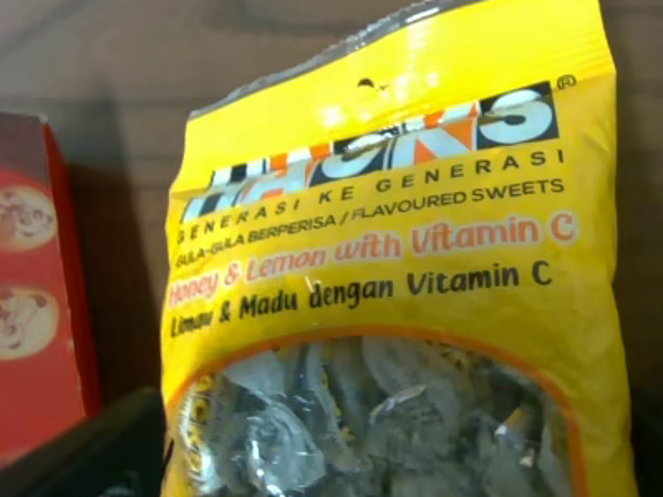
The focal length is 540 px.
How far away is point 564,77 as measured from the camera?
0.107 meters

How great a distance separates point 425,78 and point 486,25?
1.9 cm

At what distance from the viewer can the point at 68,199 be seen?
0.575 feet

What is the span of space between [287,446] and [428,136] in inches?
2.56

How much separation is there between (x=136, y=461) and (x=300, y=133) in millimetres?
85

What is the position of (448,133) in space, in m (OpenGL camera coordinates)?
(0.024, 0.023, -0.107)

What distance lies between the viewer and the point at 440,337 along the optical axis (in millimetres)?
87

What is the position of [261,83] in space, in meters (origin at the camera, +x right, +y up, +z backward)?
(-0.020, 0.048, -0.159)

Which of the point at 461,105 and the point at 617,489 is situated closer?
the point at 617,489

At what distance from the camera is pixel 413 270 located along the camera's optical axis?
0.092 metres

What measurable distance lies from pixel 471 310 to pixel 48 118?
0.185m

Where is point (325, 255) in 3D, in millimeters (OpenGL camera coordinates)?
(-1, -1, -102)

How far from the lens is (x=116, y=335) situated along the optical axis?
0.538 feet

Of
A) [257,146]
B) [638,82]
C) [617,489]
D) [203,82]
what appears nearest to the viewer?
[617,489]

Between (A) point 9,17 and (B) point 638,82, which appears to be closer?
(B) point 638,82

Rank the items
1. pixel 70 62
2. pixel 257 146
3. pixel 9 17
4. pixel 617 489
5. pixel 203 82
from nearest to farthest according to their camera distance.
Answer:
pixel 617 489, pixel 257 146, pixel 203 82, pixel 70 62, pixel 9 17

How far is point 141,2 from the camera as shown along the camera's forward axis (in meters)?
0.199

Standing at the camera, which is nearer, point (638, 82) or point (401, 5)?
point (638, 82)

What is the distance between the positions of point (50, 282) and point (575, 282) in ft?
0.428

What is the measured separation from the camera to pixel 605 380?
0.076 m

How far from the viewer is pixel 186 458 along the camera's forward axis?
10.3 centimetres

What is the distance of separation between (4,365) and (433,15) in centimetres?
13.4

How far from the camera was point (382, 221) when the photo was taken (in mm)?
101
